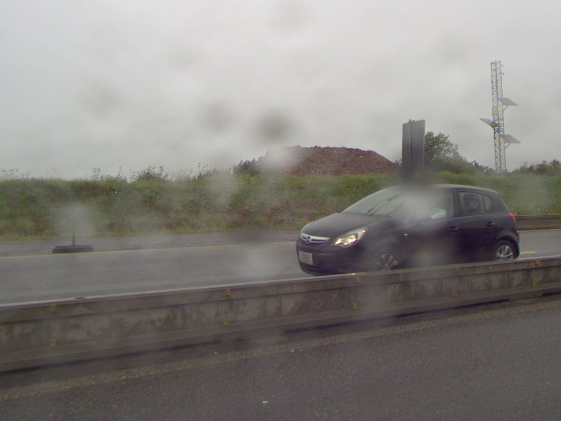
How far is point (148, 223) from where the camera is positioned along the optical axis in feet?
62.7

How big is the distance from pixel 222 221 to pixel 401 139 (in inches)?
288

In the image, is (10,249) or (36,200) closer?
(10,249)

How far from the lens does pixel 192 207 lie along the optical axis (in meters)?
21.0

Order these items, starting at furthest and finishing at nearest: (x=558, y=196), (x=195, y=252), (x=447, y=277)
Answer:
(x=195, y=252) > (x=447, y=277) > (x=558, y=196)

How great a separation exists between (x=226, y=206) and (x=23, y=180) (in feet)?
24.8

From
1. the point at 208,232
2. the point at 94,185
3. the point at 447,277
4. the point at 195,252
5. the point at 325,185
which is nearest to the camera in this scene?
the point at 447,277

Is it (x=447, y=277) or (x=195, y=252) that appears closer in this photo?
(x=447, y=277)

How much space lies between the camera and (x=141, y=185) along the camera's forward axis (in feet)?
70.8

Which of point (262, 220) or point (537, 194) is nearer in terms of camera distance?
point (537, 194)

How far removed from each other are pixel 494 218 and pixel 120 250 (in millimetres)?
7769

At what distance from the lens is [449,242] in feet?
26.3

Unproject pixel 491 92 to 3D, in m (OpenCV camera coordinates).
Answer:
(18.89, -10.17, 45.98)

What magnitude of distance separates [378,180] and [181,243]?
16227 millimetres

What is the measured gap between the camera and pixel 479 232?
18.0 feet

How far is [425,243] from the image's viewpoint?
7844mm

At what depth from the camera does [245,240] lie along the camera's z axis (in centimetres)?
1267

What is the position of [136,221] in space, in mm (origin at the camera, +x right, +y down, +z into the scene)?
(-5087, 355, 18906)

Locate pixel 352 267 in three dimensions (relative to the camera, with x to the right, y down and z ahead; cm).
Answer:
(114, 87, 835)

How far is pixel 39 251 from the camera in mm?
10590

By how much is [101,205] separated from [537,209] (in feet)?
55.8

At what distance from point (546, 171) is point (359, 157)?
3411 centimetres

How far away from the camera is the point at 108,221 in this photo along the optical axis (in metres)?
18.8
